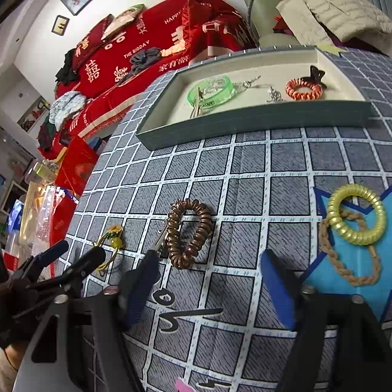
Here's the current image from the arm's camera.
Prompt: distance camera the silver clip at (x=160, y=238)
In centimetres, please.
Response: Around 16.3cm.

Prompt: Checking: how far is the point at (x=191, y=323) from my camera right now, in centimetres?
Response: 11.8cm.

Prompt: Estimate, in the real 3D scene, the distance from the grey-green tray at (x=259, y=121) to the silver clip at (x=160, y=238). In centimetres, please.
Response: 15.4cm

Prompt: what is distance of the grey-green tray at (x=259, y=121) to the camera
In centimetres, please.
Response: Maybe 17.7cm.

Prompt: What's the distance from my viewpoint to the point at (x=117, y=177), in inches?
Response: Its depth is about 10.4in.

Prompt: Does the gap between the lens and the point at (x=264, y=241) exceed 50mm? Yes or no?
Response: Yes.

